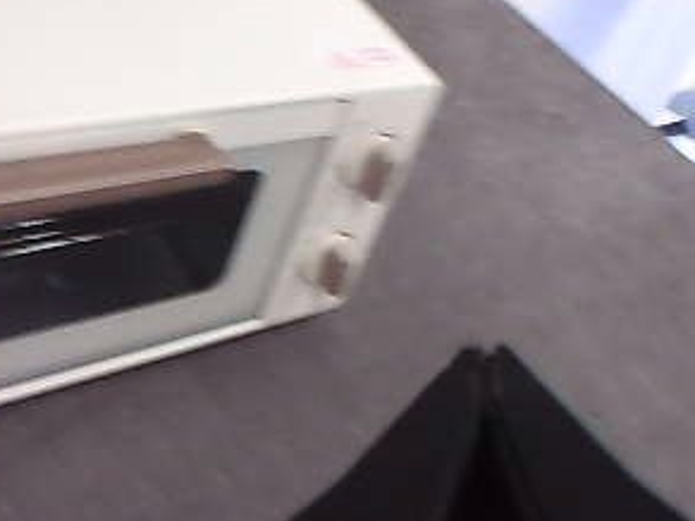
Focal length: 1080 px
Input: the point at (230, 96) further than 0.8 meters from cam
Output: nope
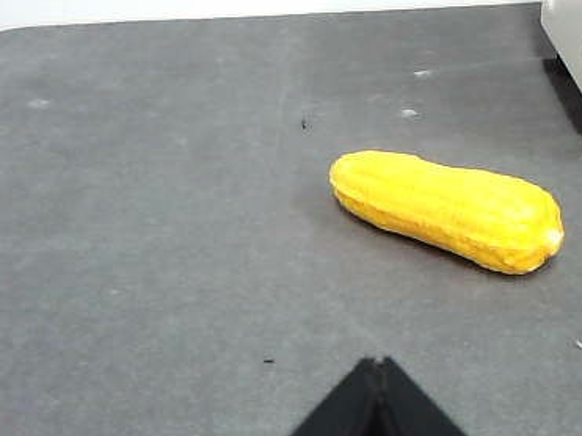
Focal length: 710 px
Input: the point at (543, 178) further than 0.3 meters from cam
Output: yep
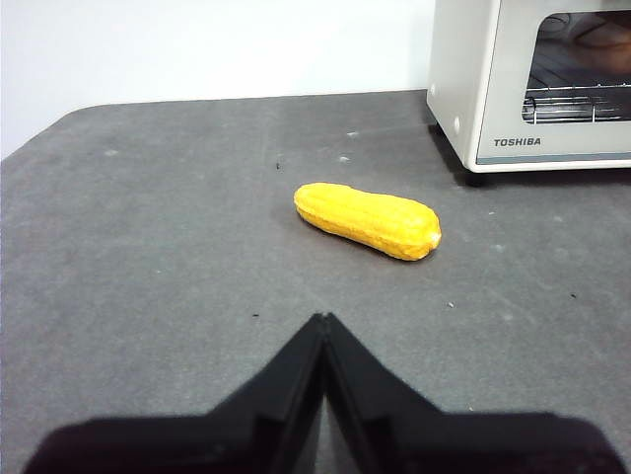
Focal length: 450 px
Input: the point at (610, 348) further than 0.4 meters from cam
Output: nope
